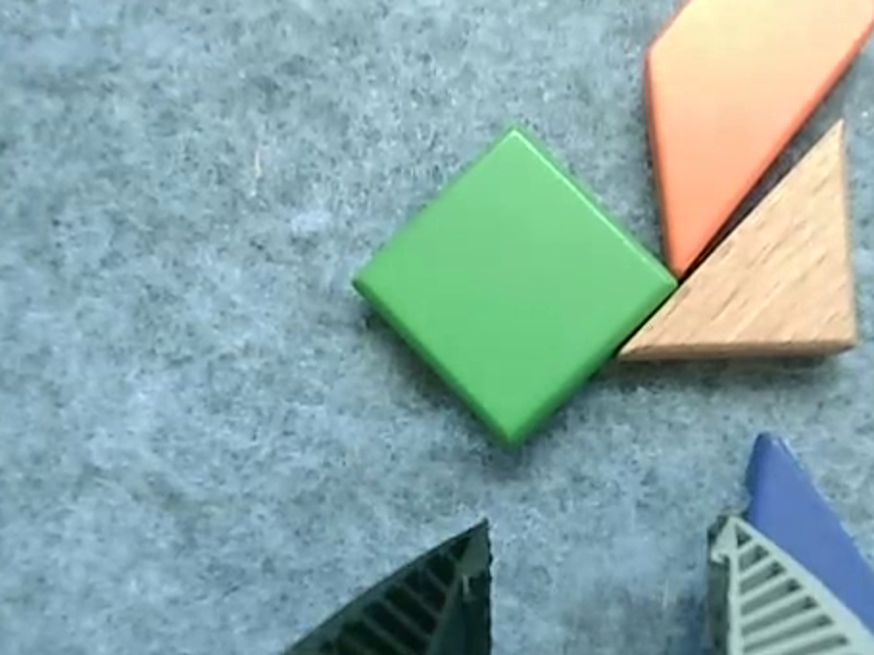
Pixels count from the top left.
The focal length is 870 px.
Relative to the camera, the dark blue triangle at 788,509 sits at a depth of 124 millimeters.
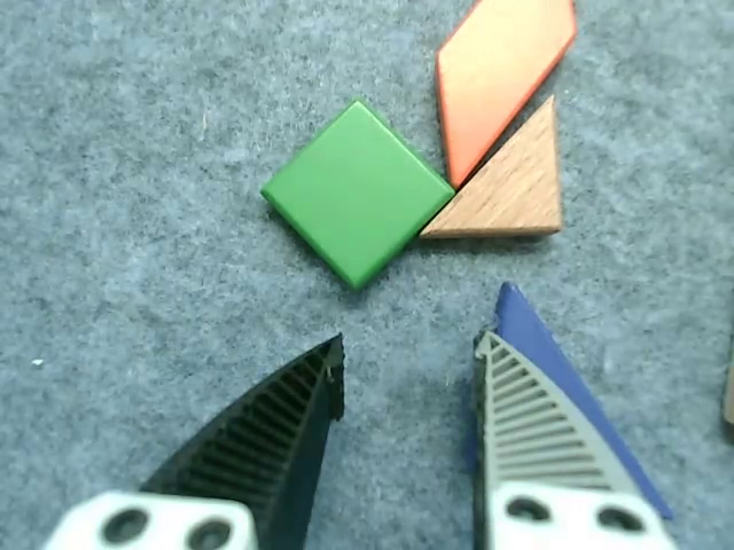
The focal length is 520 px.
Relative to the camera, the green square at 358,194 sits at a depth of 128 millimeters.
